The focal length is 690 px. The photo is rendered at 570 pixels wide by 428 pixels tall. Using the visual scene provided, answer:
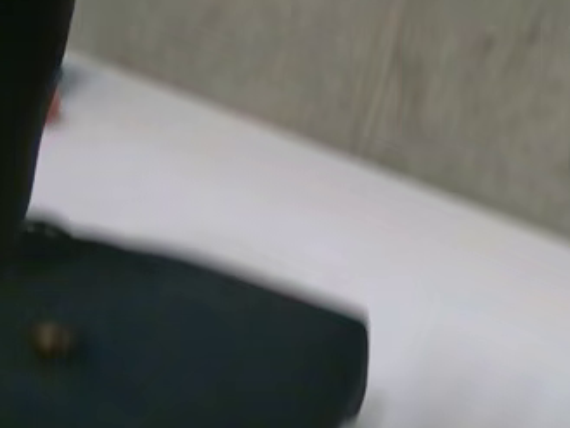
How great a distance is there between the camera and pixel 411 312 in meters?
0.459

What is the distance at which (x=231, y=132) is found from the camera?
76.3 cm

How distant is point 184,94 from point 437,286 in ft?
1.412

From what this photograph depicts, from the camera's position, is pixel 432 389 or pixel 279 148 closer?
pixel 432 389

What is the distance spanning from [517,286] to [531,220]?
11.0cm

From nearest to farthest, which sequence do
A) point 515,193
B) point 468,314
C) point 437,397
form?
1. point 437,397
2. point 468,314
3. point 515,193

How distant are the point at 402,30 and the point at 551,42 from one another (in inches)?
5.59

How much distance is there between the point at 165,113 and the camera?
77.3 cm

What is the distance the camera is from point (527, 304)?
0.509 metres

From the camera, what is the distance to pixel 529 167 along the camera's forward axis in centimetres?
61.4

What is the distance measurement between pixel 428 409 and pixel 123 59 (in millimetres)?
636

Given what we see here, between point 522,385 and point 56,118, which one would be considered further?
point 56,118

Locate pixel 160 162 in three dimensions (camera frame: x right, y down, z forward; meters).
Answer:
(-0.112, -0.047, 0.634)

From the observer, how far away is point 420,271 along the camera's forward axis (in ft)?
1.724

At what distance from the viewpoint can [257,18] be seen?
737 millimetres

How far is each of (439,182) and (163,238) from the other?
0.977 feet

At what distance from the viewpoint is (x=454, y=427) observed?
0.350 m

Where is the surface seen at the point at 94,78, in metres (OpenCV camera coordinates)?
(-0.223, -0.159, 0.824)

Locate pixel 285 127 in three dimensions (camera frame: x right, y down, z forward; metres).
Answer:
(0.001, -0.095, 0.751)

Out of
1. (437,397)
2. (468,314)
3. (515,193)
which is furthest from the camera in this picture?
(515,193)

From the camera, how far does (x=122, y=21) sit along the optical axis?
841 millimetres

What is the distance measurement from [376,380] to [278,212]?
23.5 cm
